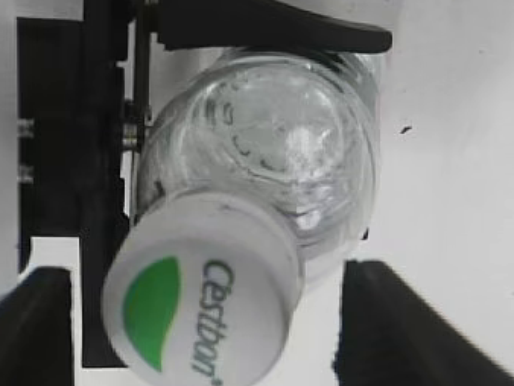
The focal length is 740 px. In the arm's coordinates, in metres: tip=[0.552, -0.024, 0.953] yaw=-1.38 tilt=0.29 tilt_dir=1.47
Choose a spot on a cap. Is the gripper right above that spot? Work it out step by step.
Cap: pixel (199, 315)
Spot straight below the gripper: (208, 318)
Error right in the picture ~ -0.001 m
Error up in the picture ~ 0.001 m
Picture right, in the arm's axes = (cos(yaw), sin(yaw)) = (cos(-1.38), sin(-1.38)) = (0.190, -0.982)
Picture up, in the arm's axes = (-sin(yaw), cos(yaw)) = (0.982, 0.190)
Move = error right * picture right + error up * picture up = -0.001 * (0.190, -0.982) + 0.001 * (0.982, 0.190) = (0.001, 0.001) m
Goal = tip + move = (0.552, -0.024) + (0.001, 0.001) = (0.553, -0.023) m
Length of the move = sqrt(0.001**2 + 0.001**2) = 0.001 m
Lined up (within 0.02 m)? 0.001 < 0.02, so yes
